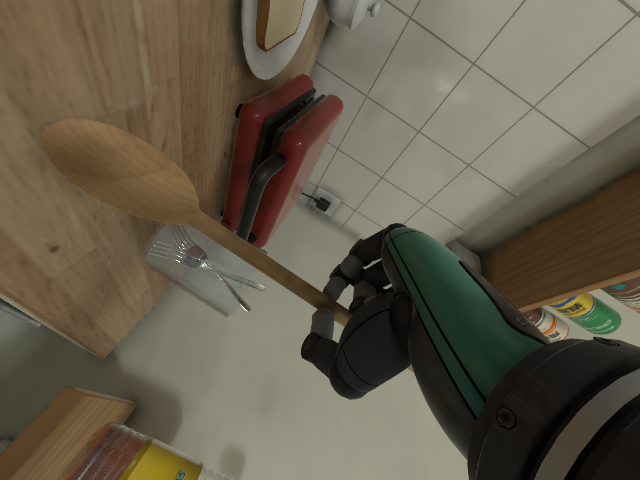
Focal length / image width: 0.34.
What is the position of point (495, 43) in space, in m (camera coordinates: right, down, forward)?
(0.321, -0.359, 0.435)

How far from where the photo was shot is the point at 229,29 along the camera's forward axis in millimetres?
249

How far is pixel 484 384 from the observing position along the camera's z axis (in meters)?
0.060

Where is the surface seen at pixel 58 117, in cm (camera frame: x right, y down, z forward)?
(-16.9, -7.9, 15.4)

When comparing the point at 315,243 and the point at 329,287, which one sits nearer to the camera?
the point at 329,287

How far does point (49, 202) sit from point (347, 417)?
61.7 centimetres

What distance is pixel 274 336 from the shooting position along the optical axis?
0.568 metres

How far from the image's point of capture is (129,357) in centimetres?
44.3

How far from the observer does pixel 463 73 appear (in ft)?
1.565

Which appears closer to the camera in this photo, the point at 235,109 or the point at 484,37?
the point at 235,109

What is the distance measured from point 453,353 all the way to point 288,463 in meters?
0.557

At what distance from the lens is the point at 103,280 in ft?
0.938

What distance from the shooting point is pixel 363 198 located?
0.752m

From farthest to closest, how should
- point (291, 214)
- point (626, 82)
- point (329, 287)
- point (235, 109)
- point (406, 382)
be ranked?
point (291, 214), point (406, 382), point (626, 82), point (235, 109), point (329, 287)

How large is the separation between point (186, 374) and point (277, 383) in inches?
7.19

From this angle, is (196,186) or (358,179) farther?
(358,179)

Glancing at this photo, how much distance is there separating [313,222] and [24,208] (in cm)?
68.9

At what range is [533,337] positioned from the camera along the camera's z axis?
7.1cm

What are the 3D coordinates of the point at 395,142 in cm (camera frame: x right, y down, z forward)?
(19.3, -24.9, 60.8)

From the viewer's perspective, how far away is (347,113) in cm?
60.0

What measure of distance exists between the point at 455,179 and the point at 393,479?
0.704 metres

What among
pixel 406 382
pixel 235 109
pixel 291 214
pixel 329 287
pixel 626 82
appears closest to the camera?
pixel 329 287

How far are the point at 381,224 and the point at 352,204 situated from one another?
0.119 metres
